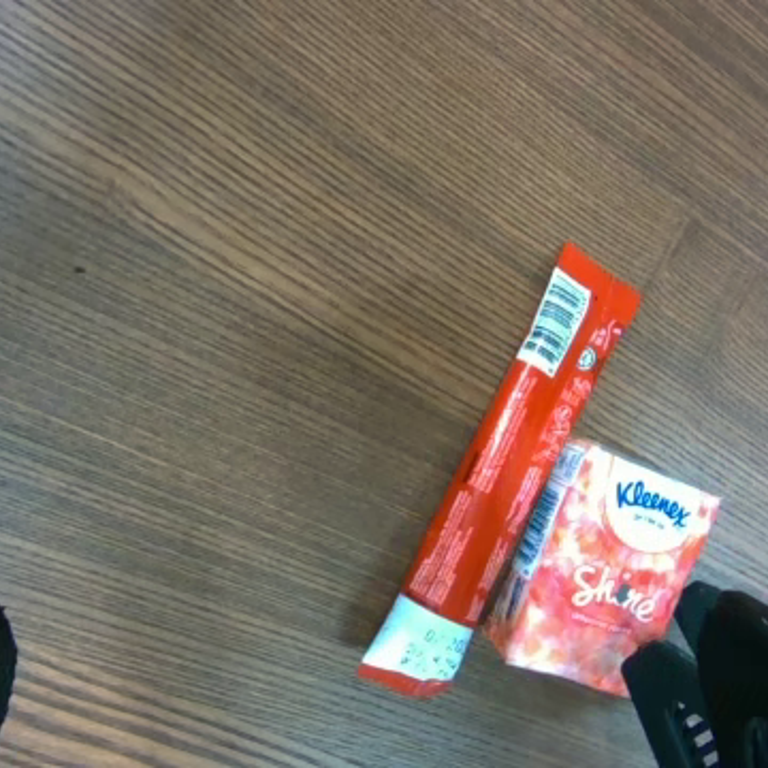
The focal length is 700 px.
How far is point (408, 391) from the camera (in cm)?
22.0
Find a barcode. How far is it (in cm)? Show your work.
Location: (564, 301)
Endpoints: (537, 365), (574, 281)
Apparent size = √((574 - 537)² + (365 - 281)²) = 92 px
Actual size ≈ 3.1 cm
Depth = focal length · actual size / apparent size = 700 · 3.1 / 92 = 23.6 cm
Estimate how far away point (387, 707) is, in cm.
23.6
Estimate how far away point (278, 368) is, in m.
0.207
